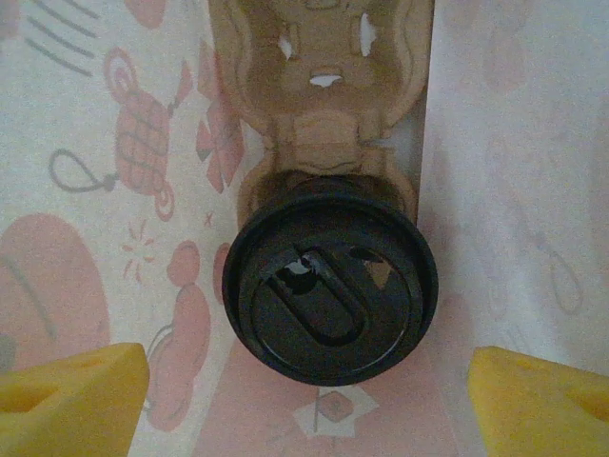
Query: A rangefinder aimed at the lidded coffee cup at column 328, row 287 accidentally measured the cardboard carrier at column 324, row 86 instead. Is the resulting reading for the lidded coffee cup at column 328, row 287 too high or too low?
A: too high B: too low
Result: A
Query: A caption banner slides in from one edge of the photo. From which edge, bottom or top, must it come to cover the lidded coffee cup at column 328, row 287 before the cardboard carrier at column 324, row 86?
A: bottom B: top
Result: A
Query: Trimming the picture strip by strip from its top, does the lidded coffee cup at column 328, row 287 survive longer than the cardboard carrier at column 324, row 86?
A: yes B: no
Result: A
